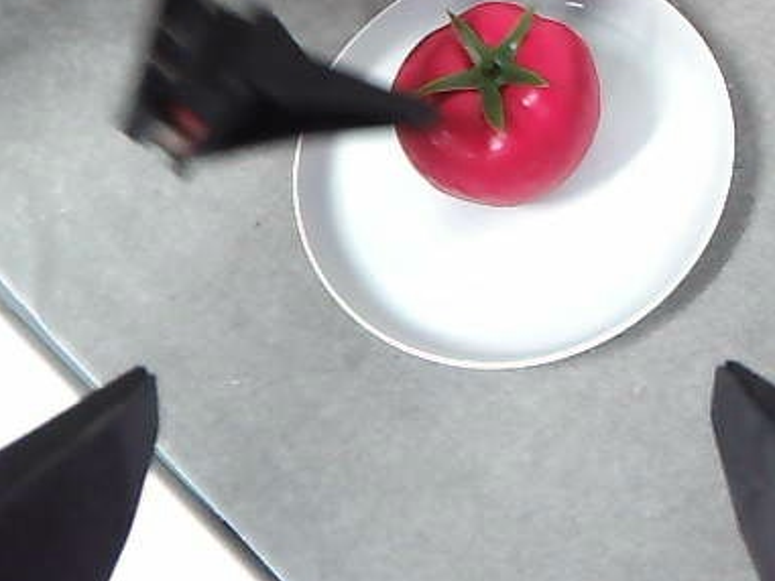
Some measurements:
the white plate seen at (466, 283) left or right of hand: right
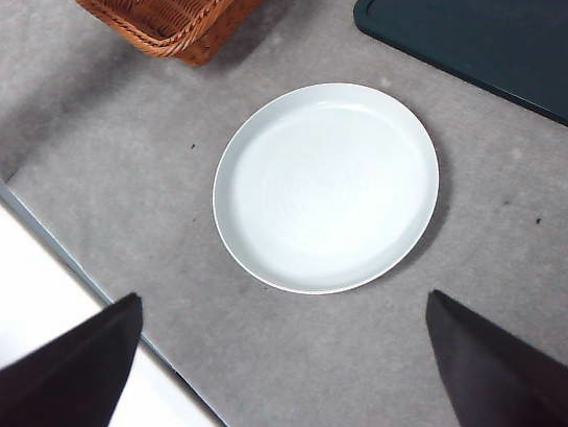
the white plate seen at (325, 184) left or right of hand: right
